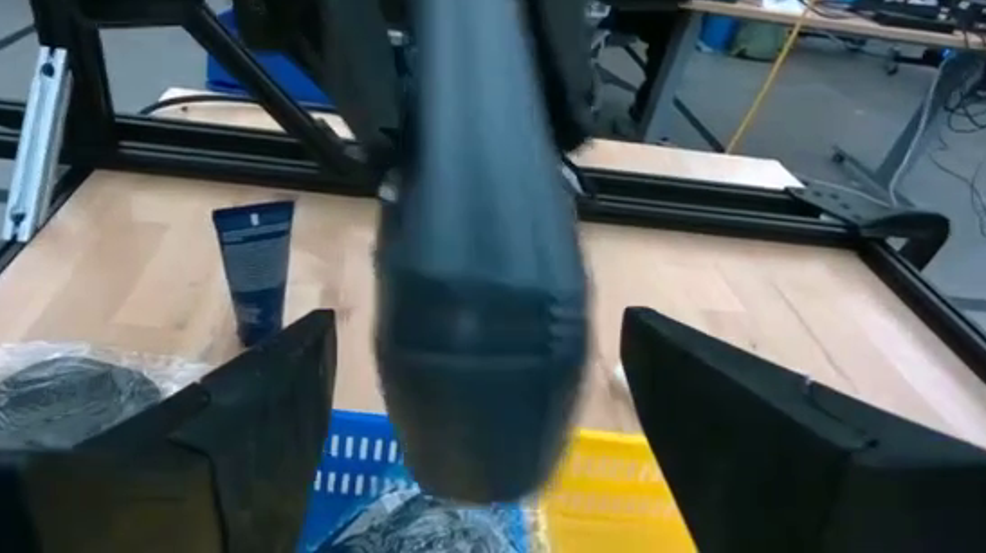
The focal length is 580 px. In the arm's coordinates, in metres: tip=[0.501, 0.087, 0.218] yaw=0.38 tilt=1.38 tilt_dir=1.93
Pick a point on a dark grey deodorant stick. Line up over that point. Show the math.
Dark grey deodorant stick: pixel (471, 265)
Spot straight below the gripper: (477, 328)
Gap right in the image ≈ -0.004 m
Gap up in the image ≈ -0.004 m
Image right, in the arm's axes = (cos(yaw), sin(yaw)) = (cos(0.38), sin(0.38)) = (0.929, 0.371)
Image up, in the arm's axes = (-sin(yaw), cos(yaw)) = (-0.371, 0.929)
Move = gap right * image right + gap up * image up = -0.004 * (0.929, 0.371) + (-0.004) * (-0.371, 0.929) = (-0.002, -0.005) m
Target = tip + move = (0.501, 0.087) + (-0.002, -0.005) = (0.499, 0.082) m
Length of the move = sqrt((-0.002)^2 + (-0.005)^2) = 0.005 m
Lined up before moving (within 0.02 m)? 0.005 < 0.02, so yes
